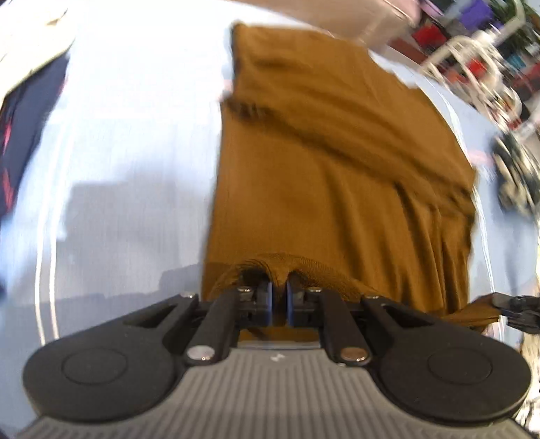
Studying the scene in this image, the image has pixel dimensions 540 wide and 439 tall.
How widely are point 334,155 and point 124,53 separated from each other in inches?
9.97

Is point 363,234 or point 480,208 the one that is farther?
point 480,208

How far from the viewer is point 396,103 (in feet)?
1.105

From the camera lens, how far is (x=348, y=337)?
67mm

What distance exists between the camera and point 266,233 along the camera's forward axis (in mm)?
207

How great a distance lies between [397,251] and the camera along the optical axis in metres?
0.258

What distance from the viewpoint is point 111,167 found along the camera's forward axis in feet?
0.584

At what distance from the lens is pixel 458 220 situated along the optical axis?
0.330 m

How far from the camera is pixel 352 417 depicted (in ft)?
0.133

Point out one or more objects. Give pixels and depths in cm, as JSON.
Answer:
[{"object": "brown knit sweater", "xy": [330, 158], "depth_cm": 25.7}, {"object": "pale blue striped tabletop", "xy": [127, 158], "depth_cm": 18.5}]

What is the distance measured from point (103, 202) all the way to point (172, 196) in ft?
0.185

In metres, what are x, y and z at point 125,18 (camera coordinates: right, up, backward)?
(-0.180, 0.244, -0.210)

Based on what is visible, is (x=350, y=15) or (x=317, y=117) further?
(x=350, y=15)

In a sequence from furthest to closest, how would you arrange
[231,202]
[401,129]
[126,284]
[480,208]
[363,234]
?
[480,208], [401,129], [363,234], [231,202], [126,284]

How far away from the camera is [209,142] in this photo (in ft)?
0.714

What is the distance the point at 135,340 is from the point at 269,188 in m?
0.173

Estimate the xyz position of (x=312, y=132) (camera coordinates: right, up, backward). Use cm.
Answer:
(4.2, 8.7, -25.0)

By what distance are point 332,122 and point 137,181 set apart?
0.660 feet
